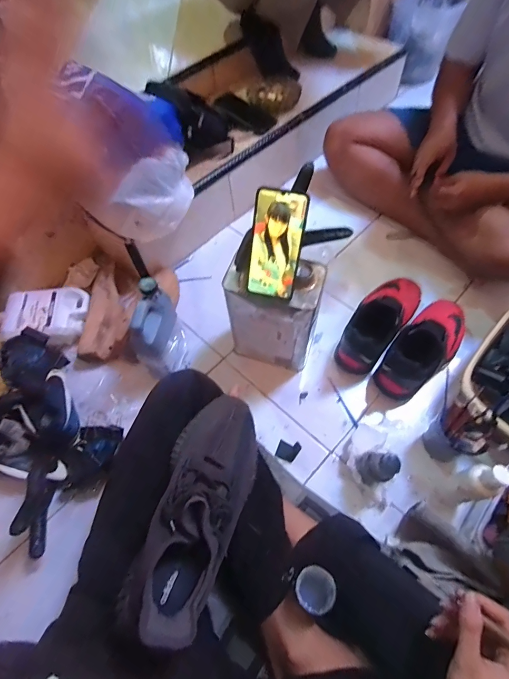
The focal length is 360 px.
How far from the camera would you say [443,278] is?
2.922 ft

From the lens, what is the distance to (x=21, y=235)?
30.30 inches

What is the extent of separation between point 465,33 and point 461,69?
6.7cm

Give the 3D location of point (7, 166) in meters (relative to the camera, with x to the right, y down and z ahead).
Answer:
(-0.469, -0.327, 0.678)

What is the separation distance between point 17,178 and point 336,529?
85.7cm

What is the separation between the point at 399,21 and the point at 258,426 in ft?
4.763

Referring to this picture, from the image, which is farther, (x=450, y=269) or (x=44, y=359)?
(x=450, y=269)

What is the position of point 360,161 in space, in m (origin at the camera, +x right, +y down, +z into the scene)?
(0.273, -0.457, 0.918)

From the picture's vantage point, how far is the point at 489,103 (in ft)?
2.458

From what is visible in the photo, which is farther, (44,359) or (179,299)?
(179,299)

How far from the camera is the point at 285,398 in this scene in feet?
2.453

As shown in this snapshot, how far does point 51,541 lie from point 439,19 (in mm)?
1868

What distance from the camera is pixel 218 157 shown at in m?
0.883

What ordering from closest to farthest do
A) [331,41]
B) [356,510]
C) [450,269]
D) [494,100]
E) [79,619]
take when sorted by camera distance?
[79,619], [356,510], [494,100], [450,269], [331,41]

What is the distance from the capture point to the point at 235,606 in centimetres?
52.0

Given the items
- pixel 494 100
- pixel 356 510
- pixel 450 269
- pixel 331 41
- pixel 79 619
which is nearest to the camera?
pixel 79 619

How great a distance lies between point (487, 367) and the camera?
0.691m

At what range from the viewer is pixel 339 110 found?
41.92 inches

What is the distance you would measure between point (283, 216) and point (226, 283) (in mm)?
151

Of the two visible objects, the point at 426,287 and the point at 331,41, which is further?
the point at 331,41

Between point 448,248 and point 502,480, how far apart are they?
526 mm

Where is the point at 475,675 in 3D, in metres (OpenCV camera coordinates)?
(0.214, 0.325, 0.346)

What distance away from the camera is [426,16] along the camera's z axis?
120.6 cm
